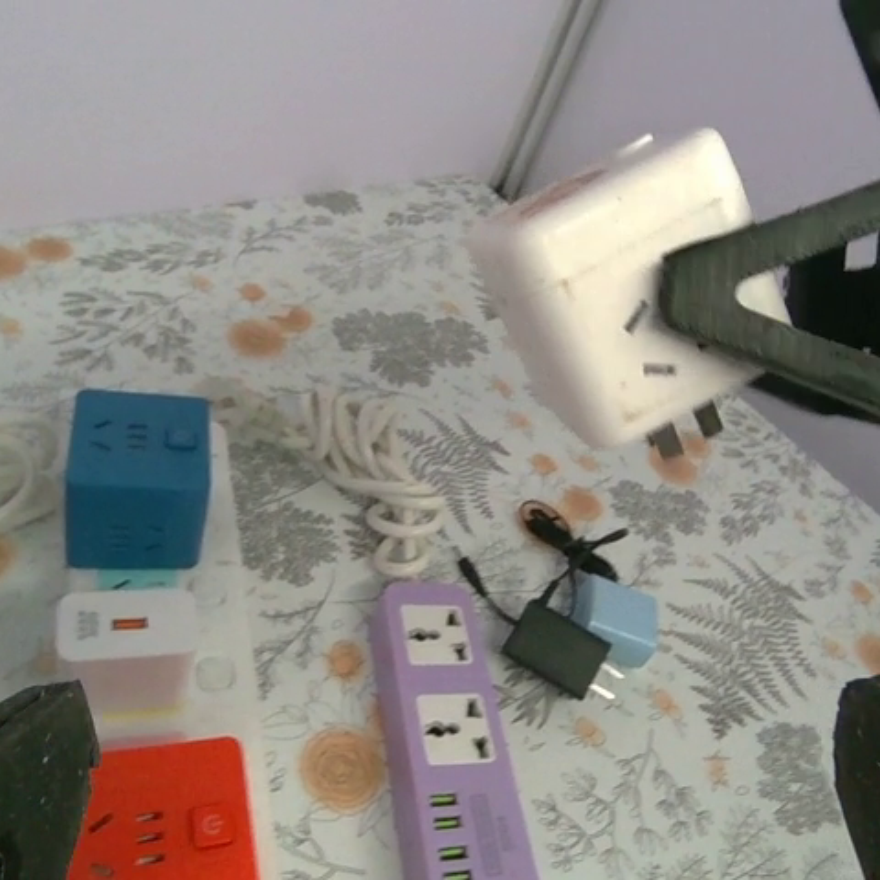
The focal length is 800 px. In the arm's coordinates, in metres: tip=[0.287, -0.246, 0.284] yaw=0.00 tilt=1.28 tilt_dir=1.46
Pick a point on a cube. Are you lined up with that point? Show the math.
Cube: pixel (140, 466)
Where the gripper would land if lowered vertically: below the picture
Gap right in the picture ~ -0.079 m
Gap up in the picture ~ 0.194 m
Picture right, in the arm's axes = (cos(yaw), sin(yaw)) = (cos(0.00), sin(0.00)) = (1.000, 0.000)
Picture up, in the arm's axes = (-sin(yaw), cos(yaw)) = (0.000, 1.000)
Move = gap right * picture right + gap up * picture up = -0.079 * (1.000, 0.000) + 0.194 * (0.000, 1.000) = (-0.079, 0.194) m
New position = tip + move = (0.287, -0.246) + (-0.079, 0.194) = (0.208, -0.052) m
Distance to move = sqrt((-0.079)**2 + 0.194**2) = 0.209 m
Lined up (within 0.02 m)? 0.209 >= 0.02, so no
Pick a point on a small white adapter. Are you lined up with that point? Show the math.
Small white adapter: pixel (123, 631)
Where the gripper would land if lowered vertically: below the picture
Gap right in the picture ~ -0.065 m
Gap up in the picture ~ 0.122 m
Picture right, in the arm's axes = (cos(yaw), sin(yaw)) = (cos(0.00), sin(0.00)) = (1.000, 0.000)
Picture up, in the arm's axes = (-sin(yaw), cos(yaw)) = (0.000, 1.000)
Move = gap right * picture right + gap up * picture up = -0.065 * (1.000, 0.000) + 0.122 * (0.000, 1.000) = (-0.065, 0.122) m
New position = tip + move = (0.287, -0.246) + (-0.065, 0.122) = (0.222, -0.124) m
Distance to move = sqrt((-0.065)**2 + 0.122**2) = 0.138 m
Lined up (within 0.02 m)? 0.138 >= 0.02, so no
